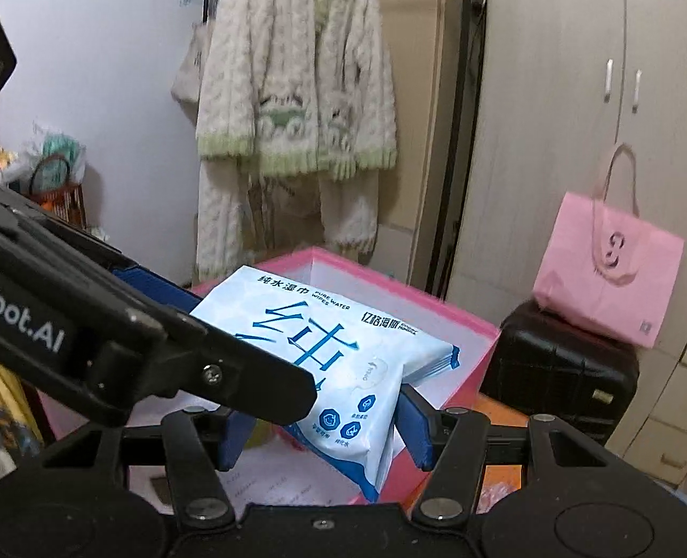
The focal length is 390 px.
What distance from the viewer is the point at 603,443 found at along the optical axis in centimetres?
70.2

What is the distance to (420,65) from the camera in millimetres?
1013

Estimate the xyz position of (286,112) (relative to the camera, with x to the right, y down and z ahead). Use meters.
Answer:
(-0.126, -0.384, 0.855)

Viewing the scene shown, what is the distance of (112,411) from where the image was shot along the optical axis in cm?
5.9

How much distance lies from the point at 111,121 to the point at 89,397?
4.506 feet

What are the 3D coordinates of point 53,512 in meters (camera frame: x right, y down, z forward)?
(-0.047, 0.037, 0.043)

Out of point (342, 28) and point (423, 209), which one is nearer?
point (342, 28)

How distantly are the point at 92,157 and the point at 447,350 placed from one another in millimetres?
1344

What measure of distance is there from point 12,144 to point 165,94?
563 mm

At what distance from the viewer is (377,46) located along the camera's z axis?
3.066ft

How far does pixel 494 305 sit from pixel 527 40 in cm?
69.0

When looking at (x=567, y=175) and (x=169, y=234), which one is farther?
(x=169, y=234)

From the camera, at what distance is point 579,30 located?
26.13 inches

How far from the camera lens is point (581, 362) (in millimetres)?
706

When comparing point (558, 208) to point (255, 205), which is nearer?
point (558, 208)

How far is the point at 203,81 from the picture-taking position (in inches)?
30.14

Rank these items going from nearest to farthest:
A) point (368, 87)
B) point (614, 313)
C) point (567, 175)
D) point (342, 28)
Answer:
point (614, 313)
point (567, 175)
point (342, 28)
point (368, 87)

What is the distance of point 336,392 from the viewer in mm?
131

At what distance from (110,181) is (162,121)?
282 mm

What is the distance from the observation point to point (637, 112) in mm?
656

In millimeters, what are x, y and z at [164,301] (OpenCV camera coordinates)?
(-82, 10, 170)

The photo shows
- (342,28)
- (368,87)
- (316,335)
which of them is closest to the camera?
(316,335)

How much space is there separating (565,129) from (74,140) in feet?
4.329
